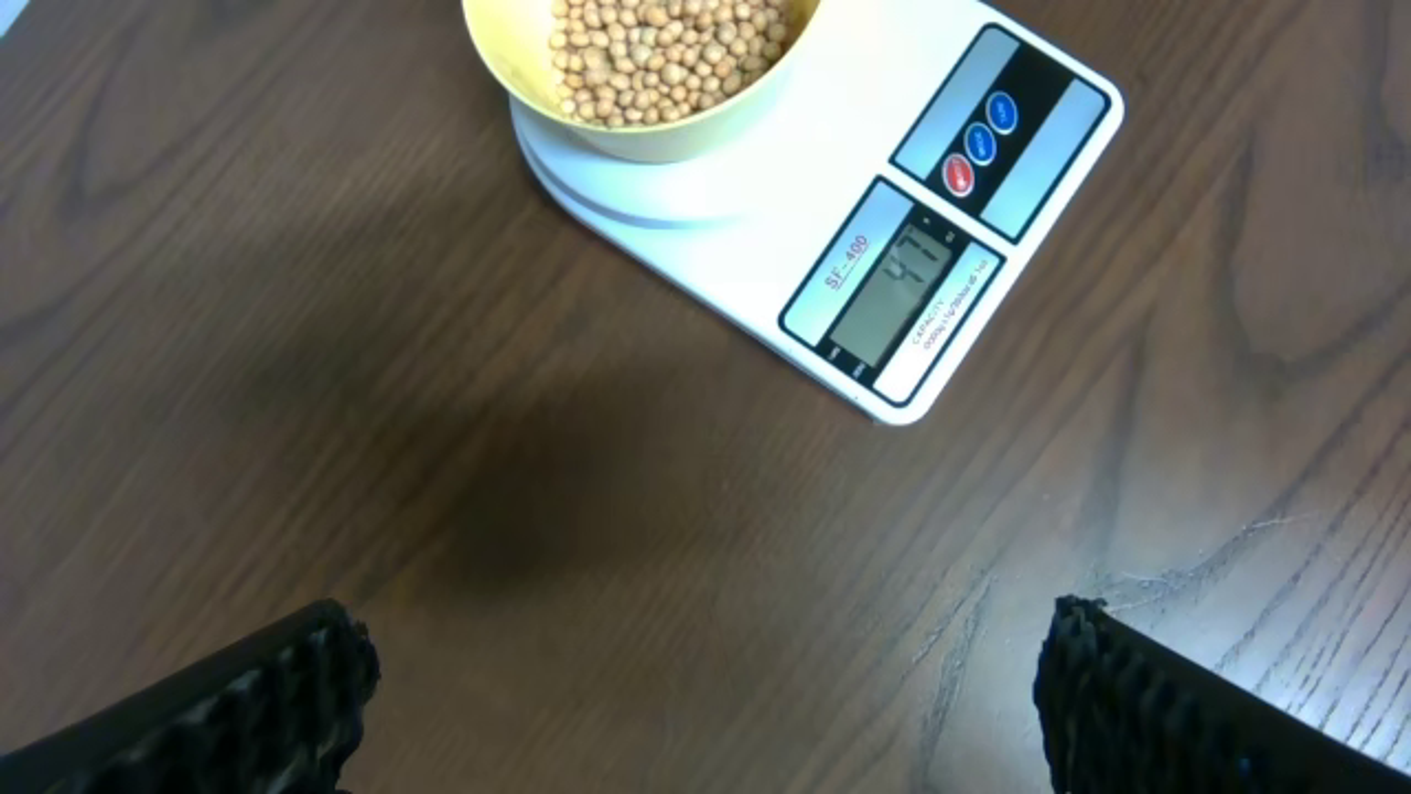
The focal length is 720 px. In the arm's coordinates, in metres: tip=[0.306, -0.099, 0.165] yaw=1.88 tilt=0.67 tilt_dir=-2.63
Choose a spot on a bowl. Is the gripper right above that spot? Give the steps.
Bowl: at (669, 146)
Spot straight below the gripper: (779, 586)
Error right in the image ≈ -0.030 m
Error up in the image ≈ 0.140 m
Image right, in the arm's axes = (cos(yaw), sin(yaw)) = (cos(1.88), sin(1.88)) = (-0.304, 0.953)
Image up, in the arm's axes = (-sin(yaw), cos(yaw)) = (-0.953, -0.304)
Move = error right × image right + error up × image up = -0.030 × (-0.304, 0.953) + 0.140 × (-0.953, -0.304) = (-0.124, -0.071) m
New position = tip + move = (0.306, -0.099) + (-0.124, -0.071) = (0.182, -0.170) m
Length of the move = √((-0.124)² + (-0.071)²) = 0.143 m
Lined up (within 0.02 m)? 0.143 ≥ 0.02, so no
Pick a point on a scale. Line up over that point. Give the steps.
Scale: at (849, 230)
Spot straight below the gripper: (779, 586)
Error right in the image ≈ 0.029 m
Error up in the image ≈ 0.126 m
Image right, in the arm's axes = (cos(yaw), sin(yaw)) = (cos(1.88), sin(1.88)) = (-0.304, 0.953)
Image up, in the arm's axes = (-sin(yaw), cos(yaw)) = (-0.953, -0.304)
Move = error right × image right + error up × image up = 0.029 × (-0.304, 0.953) + 0.126 × (-0.953, -0.304) = (-0.129, -0.011) m
New position = tip + move = (0.306, -0.099) + (-0.129, -0.011) = (0.177, -0.110) m
Length of the move = √((-0.129)² + (-0.011)²) = 0.129 m
Lined up before moving (within 0.02 m)? 0.129 ≥ 0.02, so no
